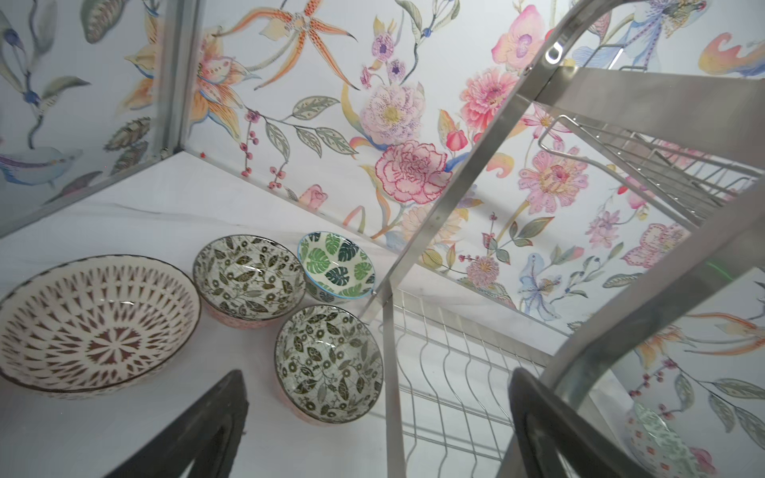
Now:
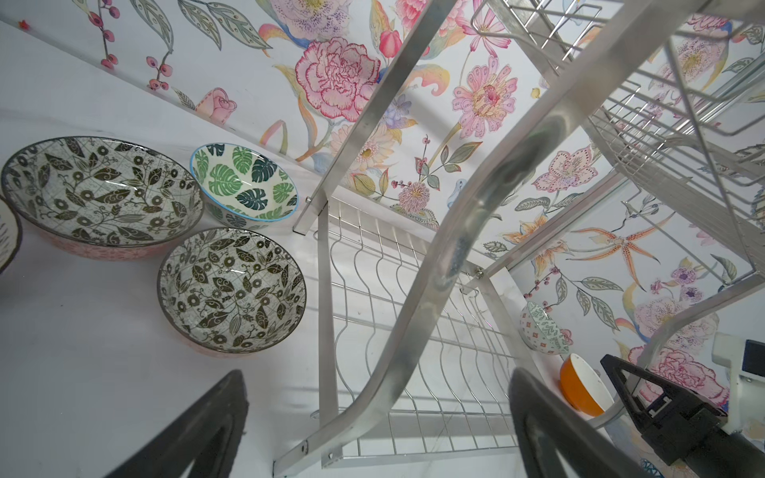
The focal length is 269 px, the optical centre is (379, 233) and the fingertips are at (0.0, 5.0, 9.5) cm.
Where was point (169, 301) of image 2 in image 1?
[279, 367]
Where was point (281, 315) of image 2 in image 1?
[360, 389]
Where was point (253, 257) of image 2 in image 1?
[339, 331]
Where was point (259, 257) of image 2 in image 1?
[344, 331]
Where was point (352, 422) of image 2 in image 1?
out of view
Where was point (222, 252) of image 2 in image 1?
[316, 325]
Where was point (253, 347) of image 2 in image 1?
[338, 418]
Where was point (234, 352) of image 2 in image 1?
[323, 420]
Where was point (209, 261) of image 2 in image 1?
[306, 332]
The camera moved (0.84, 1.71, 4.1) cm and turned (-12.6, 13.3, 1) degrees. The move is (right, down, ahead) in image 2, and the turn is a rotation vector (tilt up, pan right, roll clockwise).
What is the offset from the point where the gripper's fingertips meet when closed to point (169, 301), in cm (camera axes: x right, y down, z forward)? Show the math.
In image 1: (279, 367)
Lens distortion: small
With the camera's turn undone = (279, 367) rotated by (12.6, -13.3, -1) degrees = (214, 312)
Parallax in x = 214 - 169 = 45 px
Pixels from centre = 214 - 379 = -165 px
Depth = (focal length * move right - pixels from centre * move ahead) / parallax = (269 * 0.84 - (-165) * 4.1) / 45 = (225.96 - (-676.5)) / 45 = 902.46 / 45 = 20.1 cm
Right of the camera: about -15.7 cm
Down from the camera: about 4.8 cm
Offset = (right, down, depth) - fingertips = (-15.7, 4.8, 20.1) - (0.0, 5.0, 9.5) = (-15.7, -0.2, 10.6) cm
Is that point where the fingertips would close? no
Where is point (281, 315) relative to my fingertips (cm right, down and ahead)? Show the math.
In image 1: (360, 389)
Lens distortion: small
With the camera's turn undone = (360, 389) rotated by (12.6, -13.3, -1) degrees = (302, 323)
Parallax in x = 302 - 281 = 21 px
Pixels from centre = 302 - 379 = -77 px
Depth = (focal length * move right - pixels from centre * move ahead) / parallax = (269 * 0.84 - (-77) * 4.1) / 21 = (225.96 - (-315.7)) / 21 = 541.66 / 21 = 25.8 cm
Right of the camera: about -9.4 cm
Down from the camera: about 7.4 cm
Offset = (right, down, depth) - fingertips = (-9.4, 7.4, 25.8) - (0.0, 5.0, 9.5) = (-9.4, 2.4, 16.3) cm
Is that point where the fingertips would close? no
